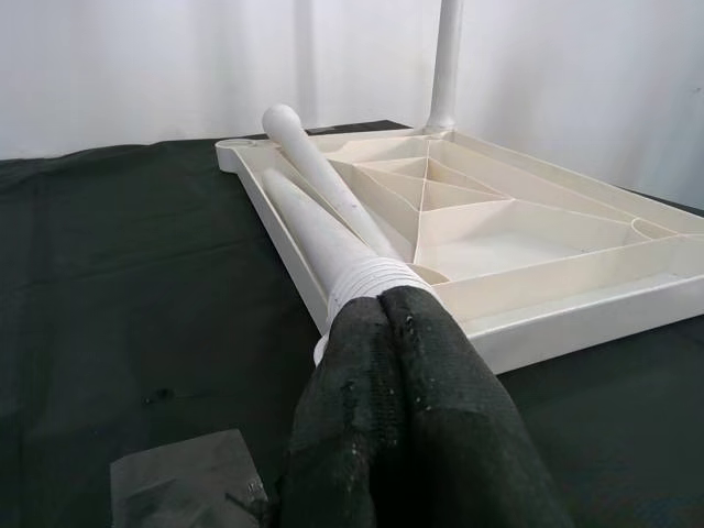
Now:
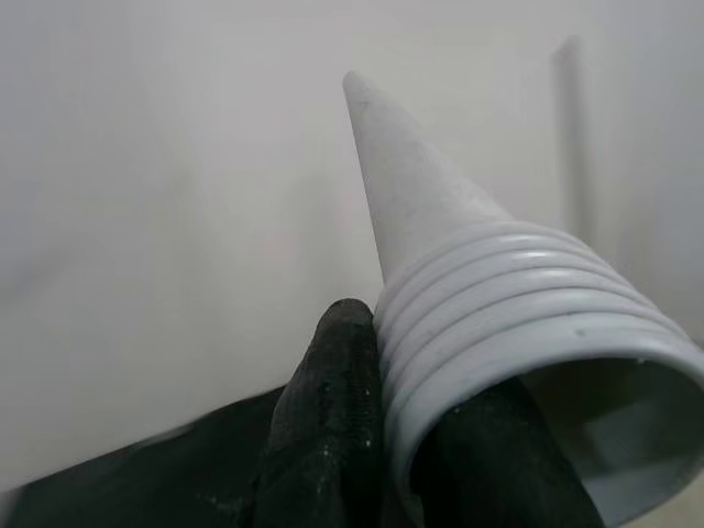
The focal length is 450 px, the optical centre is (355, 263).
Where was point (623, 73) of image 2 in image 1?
out of view
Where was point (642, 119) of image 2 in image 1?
out of view
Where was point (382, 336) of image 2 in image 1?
on the gripper
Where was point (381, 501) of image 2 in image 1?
on the gripper
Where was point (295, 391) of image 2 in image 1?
on the gripper
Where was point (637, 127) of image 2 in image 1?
out of view
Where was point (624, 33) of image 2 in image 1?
out of view
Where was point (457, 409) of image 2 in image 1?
on the gripper
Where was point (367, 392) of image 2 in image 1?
on the gripper
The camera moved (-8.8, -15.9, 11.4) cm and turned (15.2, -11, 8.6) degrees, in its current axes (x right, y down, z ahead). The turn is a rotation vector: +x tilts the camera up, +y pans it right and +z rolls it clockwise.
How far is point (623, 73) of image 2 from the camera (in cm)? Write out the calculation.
Match in image 1: out of view, so can't triangulate
Depth ≈ 77.9 cm
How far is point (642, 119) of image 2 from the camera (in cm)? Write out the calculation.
Match in image 1: out of view, so can't triangulate
Depth ≈ 80.4 cm
